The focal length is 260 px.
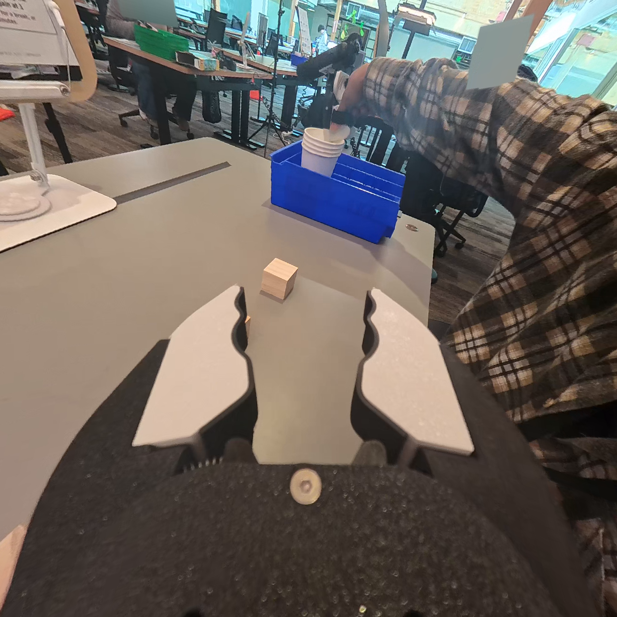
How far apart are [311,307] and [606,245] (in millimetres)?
359

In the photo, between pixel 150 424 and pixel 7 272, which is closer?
pixel 150 424

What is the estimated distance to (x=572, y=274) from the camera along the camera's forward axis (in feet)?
1.048

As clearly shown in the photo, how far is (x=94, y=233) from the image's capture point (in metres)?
0.398

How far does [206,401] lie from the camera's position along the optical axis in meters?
0.069

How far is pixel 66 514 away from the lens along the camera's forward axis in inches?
1.89

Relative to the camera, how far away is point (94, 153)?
2.129 m

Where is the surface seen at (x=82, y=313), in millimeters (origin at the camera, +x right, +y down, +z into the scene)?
(-262, 6, 300)

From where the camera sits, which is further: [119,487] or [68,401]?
[68,401]

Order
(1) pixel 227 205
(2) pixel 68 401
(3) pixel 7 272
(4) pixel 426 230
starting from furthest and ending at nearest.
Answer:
1. (4) pixel 426 230
2. (1) pixel 227 205
3. (3) pixel 7 272
4. (2) pixel 68 401

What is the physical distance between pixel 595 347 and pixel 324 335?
0.282 m

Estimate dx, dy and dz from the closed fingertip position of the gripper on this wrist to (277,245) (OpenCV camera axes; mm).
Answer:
(-58, -109, 345)

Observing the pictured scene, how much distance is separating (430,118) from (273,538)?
55.0cm

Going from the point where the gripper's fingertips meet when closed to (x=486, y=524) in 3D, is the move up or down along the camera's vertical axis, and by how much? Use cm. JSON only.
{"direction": "down", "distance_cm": 4.7}

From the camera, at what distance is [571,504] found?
0.239 meters

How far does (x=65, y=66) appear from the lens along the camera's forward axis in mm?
354

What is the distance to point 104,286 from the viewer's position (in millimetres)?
332

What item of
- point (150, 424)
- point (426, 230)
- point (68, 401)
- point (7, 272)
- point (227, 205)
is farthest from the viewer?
point (426, 230)

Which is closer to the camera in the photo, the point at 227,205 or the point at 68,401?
the point at 68,401

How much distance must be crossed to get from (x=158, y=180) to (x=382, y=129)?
153.3 cm

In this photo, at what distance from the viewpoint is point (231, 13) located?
4.915m

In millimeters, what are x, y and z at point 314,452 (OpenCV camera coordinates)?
(6, 141, 254)

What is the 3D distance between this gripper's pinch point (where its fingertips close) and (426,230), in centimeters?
67.8

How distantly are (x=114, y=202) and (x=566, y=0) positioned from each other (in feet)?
26.013

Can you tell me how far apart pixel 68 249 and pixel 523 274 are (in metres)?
0.642

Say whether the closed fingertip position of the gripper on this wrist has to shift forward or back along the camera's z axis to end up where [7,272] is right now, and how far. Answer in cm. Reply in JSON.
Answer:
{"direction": "forward", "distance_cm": 17.1}

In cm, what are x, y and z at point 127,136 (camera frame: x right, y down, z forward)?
(-174.8, -166.1, 250.4)
